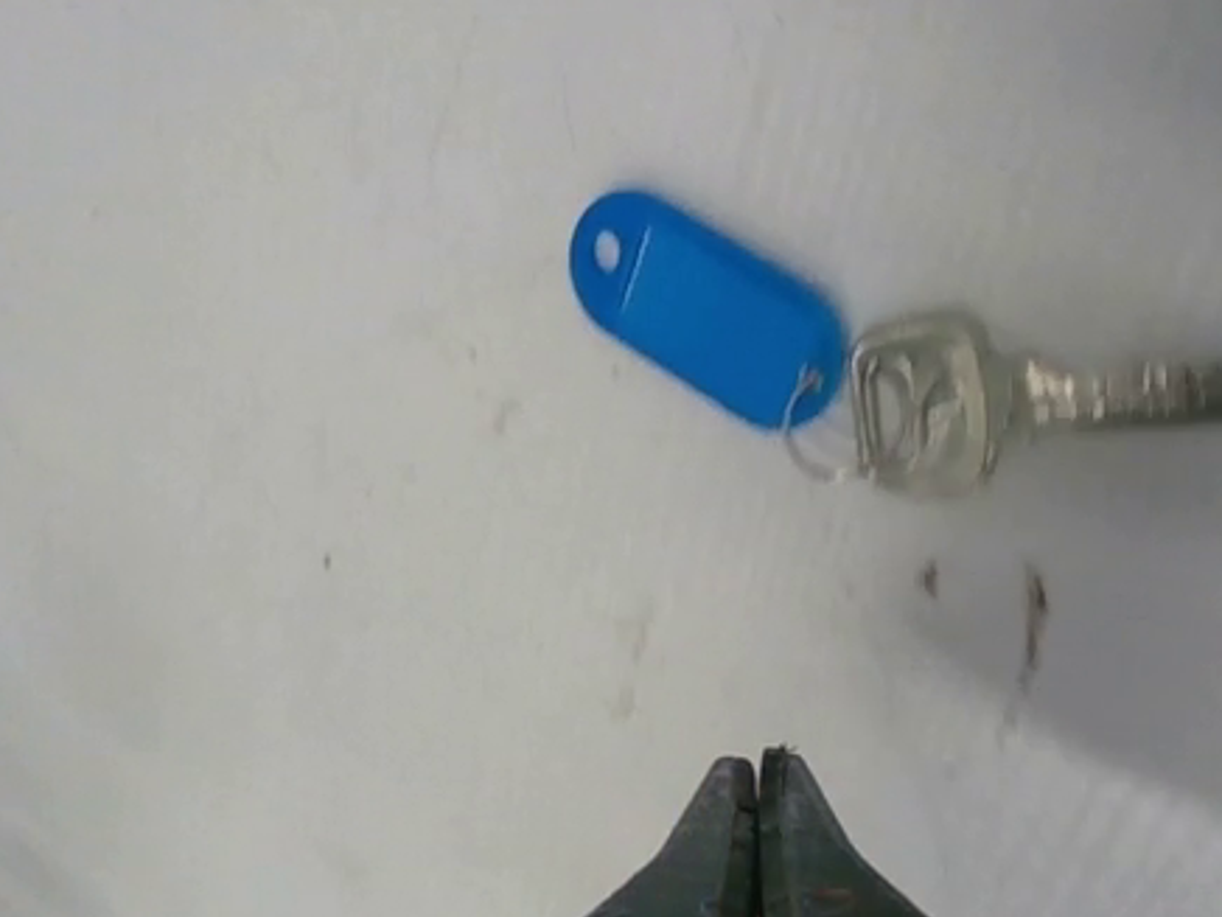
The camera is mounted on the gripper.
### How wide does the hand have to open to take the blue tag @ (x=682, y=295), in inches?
Approx. 0.8 inches.

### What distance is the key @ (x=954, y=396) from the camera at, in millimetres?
Approx. 165 millimetres.

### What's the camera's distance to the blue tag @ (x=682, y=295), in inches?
Approx. 7.0 inches.

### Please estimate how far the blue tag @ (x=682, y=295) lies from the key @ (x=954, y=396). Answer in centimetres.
Approx. 4.3 centimetres.

